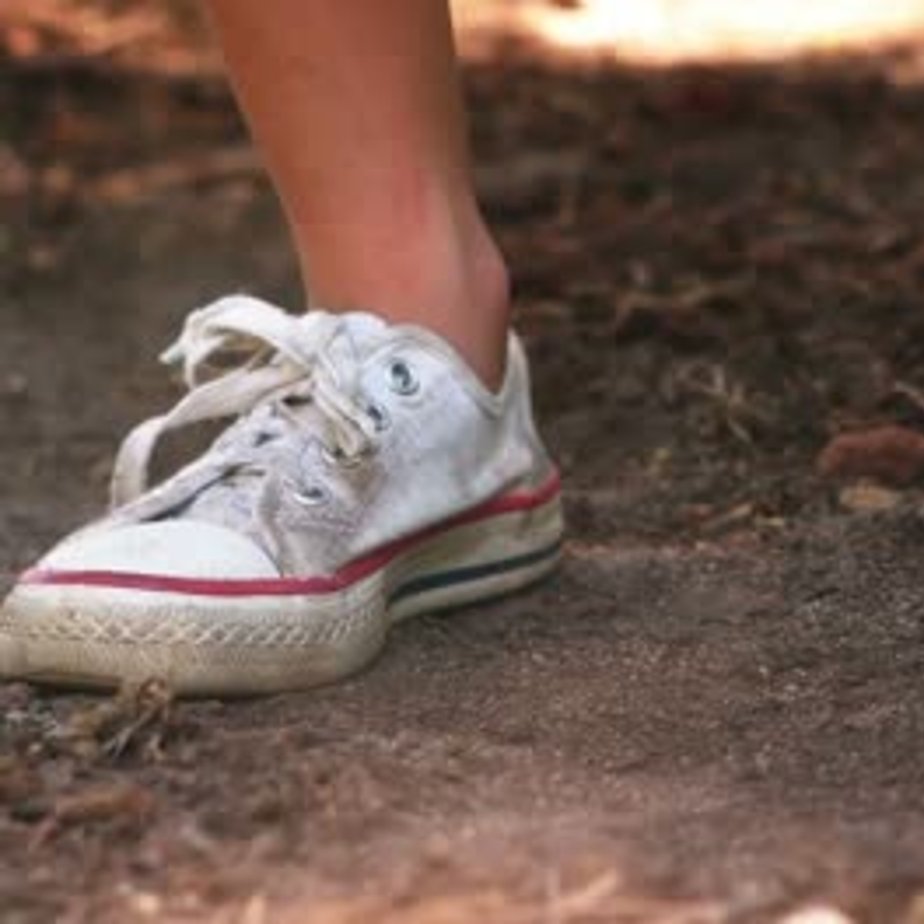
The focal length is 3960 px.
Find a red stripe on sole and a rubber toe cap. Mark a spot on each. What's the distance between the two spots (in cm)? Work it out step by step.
Red stripe on sole: pixel (292, 586), depth ≈ 144.5 cm
Rubber toe cap: pixel (166, 551), depth ≈ 143.5 cm
Gap in the image plane ≈ 4.6 cm
Depth gap = 144.5 - 143.5 = 1.0 cm
Total distance = √(gap in the image plane² + depth gap²) = √(4.6² + 1.0²) = 4.7 cm
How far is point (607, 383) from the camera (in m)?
1.887
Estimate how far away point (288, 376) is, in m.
1.501
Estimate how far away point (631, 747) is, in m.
1.376
